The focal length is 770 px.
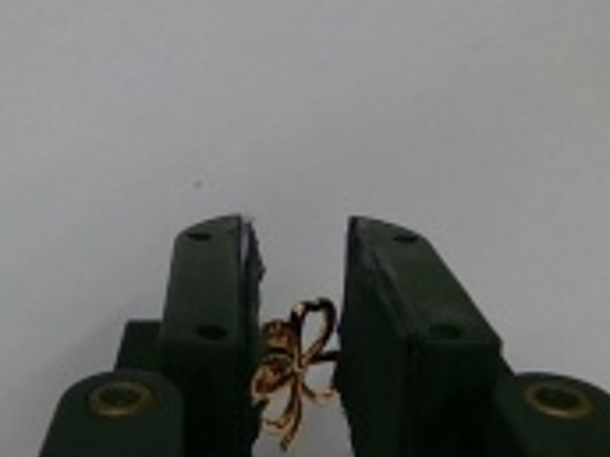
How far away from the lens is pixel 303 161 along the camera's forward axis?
154mm

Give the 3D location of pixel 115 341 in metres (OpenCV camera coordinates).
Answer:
(-0.034, 0.020, 0.134)

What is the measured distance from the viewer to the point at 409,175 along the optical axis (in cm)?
15.3

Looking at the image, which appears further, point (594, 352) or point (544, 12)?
point (544, 12)

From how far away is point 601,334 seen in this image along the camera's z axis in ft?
0.454

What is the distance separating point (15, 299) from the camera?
137 mm

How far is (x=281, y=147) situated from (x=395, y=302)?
0.246 ft

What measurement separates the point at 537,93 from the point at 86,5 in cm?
9.9

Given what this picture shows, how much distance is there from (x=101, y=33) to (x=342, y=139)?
5.9cm

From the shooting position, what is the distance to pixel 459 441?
8.0 centimetres

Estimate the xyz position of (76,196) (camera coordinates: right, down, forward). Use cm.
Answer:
(-4.5, -0.6, 14.8)

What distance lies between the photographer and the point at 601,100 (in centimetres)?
16.3

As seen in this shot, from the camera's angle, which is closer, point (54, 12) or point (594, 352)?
point (594, 352)

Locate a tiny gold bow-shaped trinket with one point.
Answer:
(296, 373)

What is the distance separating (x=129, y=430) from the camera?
67 millimetres

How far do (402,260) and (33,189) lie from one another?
0.085 m

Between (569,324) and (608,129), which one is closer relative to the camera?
(569,324)

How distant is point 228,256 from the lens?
0.097 meters
